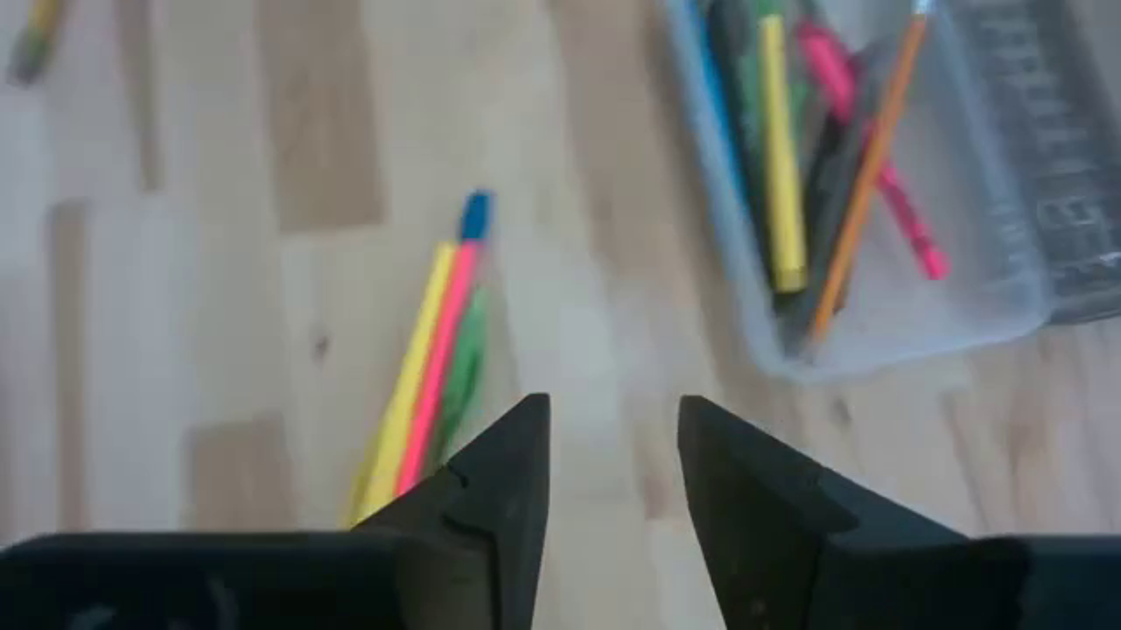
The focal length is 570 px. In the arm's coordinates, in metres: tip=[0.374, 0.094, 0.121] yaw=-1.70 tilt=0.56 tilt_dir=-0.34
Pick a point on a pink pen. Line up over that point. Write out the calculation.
Pink pen: at (824, 49)
Spot straight below the gripper: (543, 419)
Offset right in the picture ~ 0.128 m
Offset up in the picture ~ 0.173 m
Picture right, in the arm's axes = (cos(yaw), sin(yaw)) = (cos(-1.70), sin(-1.70)) = (-0.129, -0.992)
Picture up, in the arm's axes = (-sin(yaw), cos(yaw)) = (0.992, -0.129)
Move = offset right * picture right + offset up * picture up = 0.128 * (-0.129, -0.992) + 0.173 * (0.992, -0.129) = (0.155, -0.149) m
Target = tip + move = (0.374, 0.094) + (0.155, -0.149) = (0.529, -0.055) m
Length of the move = sqrt(0.155**2 + (-0.149)**2) = 0.215 m
Lined up before the move (within 0.02 m)? 0.215 >= 0.02, so no
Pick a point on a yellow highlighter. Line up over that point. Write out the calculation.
Yellow highlighter: at (375, 482)
Spot straight below the gripper: (543, 419)
Offset right in the picture ~ -0.066 m
Offset up in the picture ~ -0.025 m
Picture right, in the arm's axes = (cos(yaw), sin(yaw)) = (cos(-1.70), sin(-1.70)) = (-0.129, -0.992)
Picture up, in the arm's axes = (-sin(yaw), cos(yaw)) = (0.992, -0.129)
Move = offset right * picture right + offset up * picture up = -0.066 * (-0.129, -0.992) + (-0.025) * (0.992, -0.129) = (-0.016, 0.069) m
Target = tip + move = (0.374, 0.094) + (-0.016, 0.069) = (0.358, 0.163) m
Length of the move = sqrt((-0.016)**2 + 0.069**2) = 0.071 m
Lined up before the move (within 0.02 m)? 0.071 >= 0.02, so no
